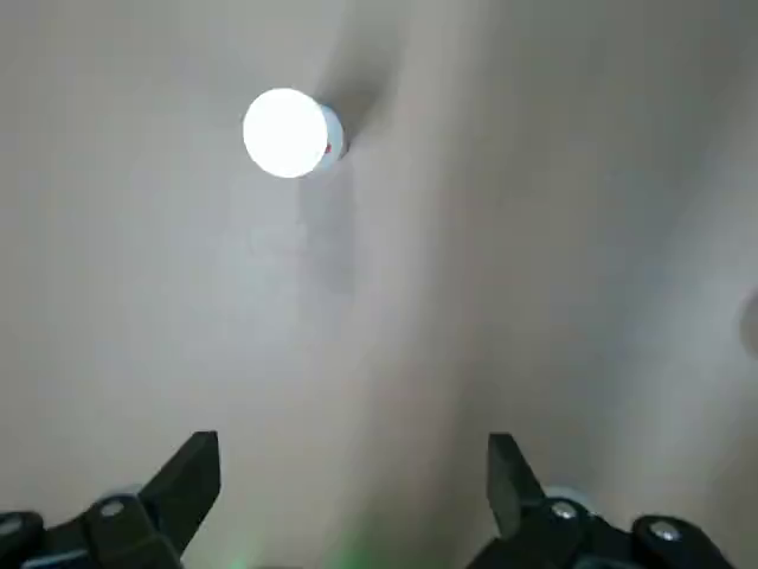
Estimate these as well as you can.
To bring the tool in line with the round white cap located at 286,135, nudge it left.
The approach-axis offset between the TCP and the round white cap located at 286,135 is 7.1 inches.
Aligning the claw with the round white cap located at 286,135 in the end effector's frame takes 2.4 inches to the left and 5.4 inches up.
